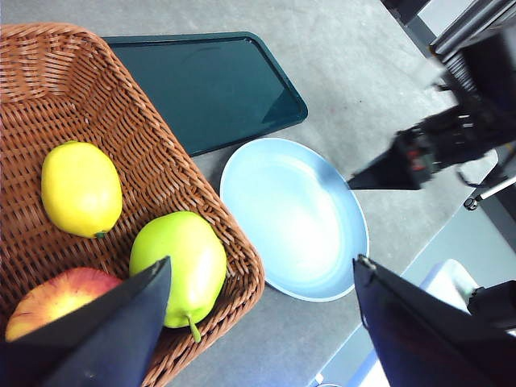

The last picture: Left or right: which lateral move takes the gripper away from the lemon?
right

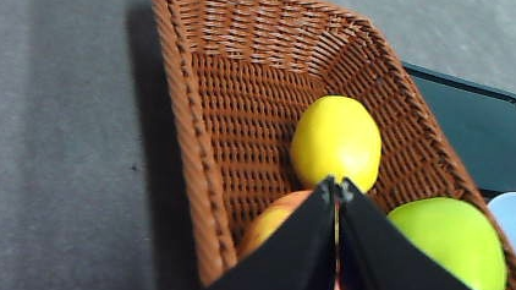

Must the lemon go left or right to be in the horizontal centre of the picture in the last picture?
left

